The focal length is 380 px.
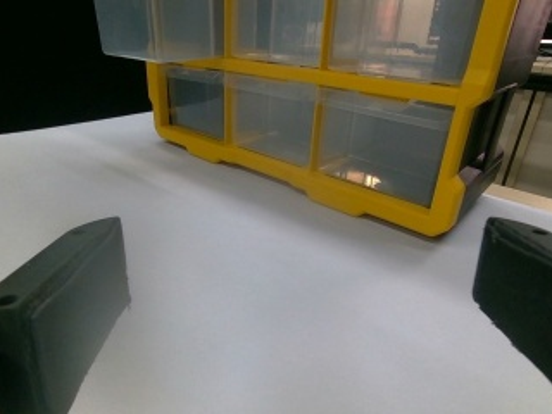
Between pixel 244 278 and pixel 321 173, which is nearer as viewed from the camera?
pixel 244 278

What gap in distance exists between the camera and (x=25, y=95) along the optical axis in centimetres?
86.3

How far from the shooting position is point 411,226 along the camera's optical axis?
1.007ft

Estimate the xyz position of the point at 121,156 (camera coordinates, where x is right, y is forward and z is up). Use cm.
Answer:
(-19.0, 45.4, 6.3)

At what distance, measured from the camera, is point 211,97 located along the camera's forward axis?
1.432 ft

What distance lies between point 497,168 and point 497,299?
0.327 meters

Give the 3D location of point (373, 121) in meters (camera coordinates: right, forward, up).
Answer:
(0.081, 0.315, 0.071)

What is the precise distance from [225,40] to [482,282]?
37.5cm

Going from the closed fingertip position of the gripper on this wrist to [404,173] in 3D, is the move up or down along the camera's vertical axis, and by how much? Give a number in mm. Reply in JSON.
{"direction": "up", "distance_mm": 36}

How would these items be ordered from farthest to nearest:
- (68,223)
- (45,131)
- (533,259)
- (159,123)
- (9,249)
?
(45,131), (159,123), (68,223), (9,249), (533,259)

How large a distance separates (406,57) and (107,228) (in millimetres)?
266

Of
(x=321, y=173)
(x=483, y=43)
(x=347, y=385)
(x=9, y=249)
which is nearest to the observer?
(x=347, y=385)

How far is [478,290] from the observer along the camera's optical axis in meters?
0.090

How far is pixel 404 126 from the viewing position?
11.80 inches

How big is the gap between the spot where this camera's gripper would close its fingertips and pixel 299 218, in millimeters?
223

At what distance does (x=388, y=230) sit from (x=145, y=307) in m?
0.204

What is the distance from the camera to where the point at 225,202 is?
353mm

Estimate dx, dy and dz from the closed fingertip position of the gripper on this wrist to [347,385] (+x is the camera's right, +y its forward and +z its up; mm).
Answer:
(29, 70, -78)

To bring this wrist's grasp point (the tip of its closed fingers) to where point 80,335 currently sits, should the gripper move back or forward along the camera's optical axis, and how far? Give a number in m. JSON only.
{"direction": "back", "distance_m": 0.042}

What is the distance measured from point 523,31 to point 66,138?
1.705ft

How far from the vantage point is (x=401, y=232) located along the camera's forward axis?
32.0 cm

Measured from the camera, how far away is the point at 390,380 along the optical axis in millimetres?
186

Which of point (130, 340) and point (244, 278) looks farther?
point (244, 278)

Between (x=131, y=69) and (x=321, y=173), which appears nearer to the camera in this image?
(x=321, y=173)

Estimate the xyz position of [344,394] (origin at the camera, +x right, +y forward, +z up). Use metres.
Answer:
(0.032, 0.178, -0.089)

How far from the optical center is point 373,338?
0.211 m
